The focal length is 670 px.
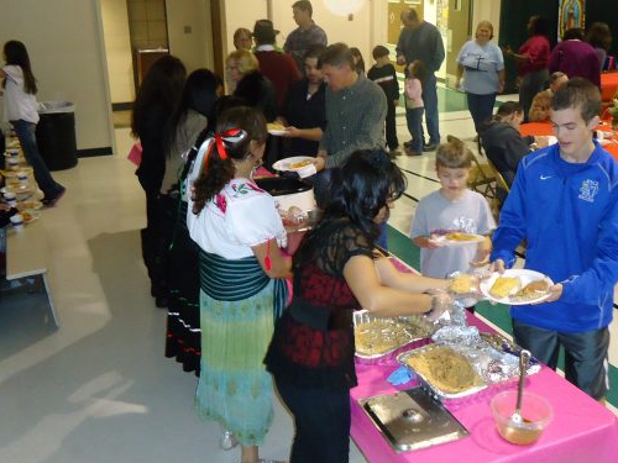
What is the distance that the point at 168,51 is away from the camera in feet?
38.8

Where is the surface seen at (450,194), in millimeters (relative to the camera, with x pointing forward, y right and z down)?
(3444, 744, -195)

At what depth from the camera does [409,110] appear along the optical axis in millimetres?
8618

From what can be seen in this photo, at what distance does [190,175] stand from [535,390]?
1.83m

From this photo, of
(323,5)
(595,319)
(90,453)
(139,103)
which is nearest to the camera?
(595,319)

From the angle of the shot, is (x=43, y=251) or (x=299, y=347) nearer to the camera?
(x=299, y=347)

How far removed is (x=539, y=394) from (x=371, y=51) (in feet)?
30.1

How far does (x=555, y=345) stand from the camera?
2823mm

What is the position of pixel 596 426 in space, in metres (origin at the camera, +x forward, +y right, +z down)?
(2.18, 0.96, 0.65)

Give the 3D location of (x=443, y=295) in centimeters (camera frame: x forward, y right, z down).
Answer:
(241, 49, 23)

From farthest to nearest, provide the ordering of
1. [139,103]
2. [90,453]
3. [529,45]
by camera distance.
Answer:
[529,45]
[139,103]
[90,453]

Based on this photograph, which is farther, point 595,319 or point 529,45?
point 529,45

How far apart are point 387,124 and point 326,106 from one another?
13.8 ft

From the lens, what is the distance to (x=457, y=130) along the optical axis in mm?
10320

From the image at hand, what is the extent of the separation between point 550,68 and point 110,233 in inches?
223

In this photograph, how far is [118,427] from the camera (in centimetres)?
369

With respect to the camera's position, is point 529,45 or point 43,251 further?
point 529,45

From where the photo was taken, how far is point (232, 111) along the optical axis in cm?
281

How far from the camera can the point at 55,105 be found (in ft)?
28.2

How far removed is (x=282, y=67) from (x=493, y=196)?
8.22ft

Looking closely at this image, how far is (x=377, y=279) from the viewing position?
6.99 ft

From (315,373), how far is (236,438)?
1.17 m

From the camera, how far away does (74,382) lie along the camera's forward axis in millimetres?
4121
